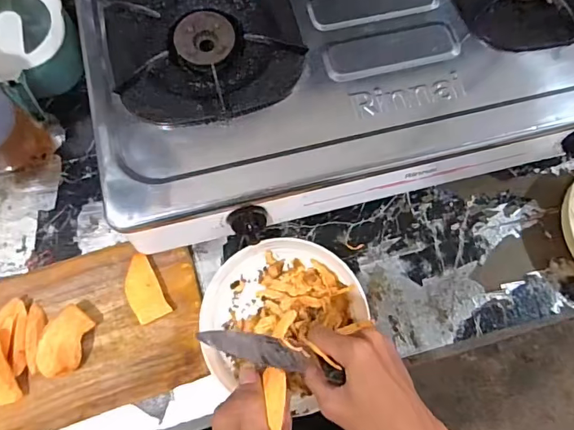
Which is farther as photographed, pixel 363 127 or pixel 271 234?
pixel 271 234

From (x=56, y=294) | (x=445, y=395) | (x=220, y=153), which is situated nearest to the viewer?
(x=220, y=153)

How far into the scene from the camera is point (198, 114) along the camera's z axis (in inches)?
19.09

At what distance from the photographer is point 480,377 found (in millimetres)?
1269

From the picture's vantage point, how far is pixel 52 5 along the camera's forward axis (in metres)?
0.555

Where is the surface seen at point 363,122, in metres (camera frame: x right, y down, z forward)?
(0.087, -0.106, 0.497)

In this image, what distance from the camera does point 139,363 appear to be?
0.531 metres

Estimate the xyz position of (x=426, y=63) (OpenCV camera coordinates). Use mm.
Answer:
(163, -177, 509)

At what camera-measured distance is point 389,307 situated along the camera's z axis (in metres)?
0.564

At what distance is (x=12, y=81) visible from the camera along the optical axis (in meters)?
0.529

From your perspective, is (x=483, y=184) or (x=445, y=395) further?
(x=445, y=395)

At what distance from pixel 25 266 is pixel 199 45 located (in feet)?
1.137

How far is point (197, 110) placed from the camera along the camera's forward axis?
487 millimetres

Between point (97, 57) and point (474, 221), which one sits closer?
point (97, 57)

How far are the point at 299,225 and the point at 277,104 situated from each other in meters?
0.170

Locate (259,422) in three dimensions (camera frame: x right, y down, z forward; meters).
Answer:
(-0.019, 0.143, 0.322)

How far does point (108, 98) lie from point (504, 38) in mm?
466

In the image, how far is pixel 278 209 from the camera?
528 mm

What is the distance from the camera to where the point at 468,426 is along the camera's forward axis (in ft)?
4.122

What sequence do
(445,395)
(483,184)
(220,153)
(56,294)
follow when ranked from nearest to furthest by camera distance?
(220,153) → (56,294) → (483,184) → (445,395)

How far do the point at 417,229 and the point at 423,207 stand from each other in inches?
1.24

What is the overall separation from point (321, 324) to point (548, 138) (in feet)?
1.175

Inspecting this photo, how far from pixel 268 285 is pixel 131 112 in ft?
0.851
